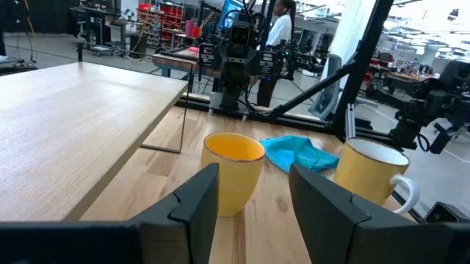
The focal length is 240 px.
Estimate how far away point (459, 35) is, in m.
3.35
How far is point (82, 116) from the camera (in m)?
0.23
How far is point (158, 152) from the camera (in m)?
0.49
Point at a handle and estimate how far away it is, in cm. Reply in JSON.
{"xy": [397, 178], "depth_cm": 36.3}
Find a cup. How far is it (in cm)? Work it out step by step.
Location: (230, 149)
Endpoints: (224, 216), (236, 133)
Apparent size = sqrt((236 - 224)**2 + (216 - 133)**2) = 84 px
Physical size ~ 12.3 cm
Depth = focal length * physical size / apparent size = 240 * 12.3 / 84 = 35.1 cm
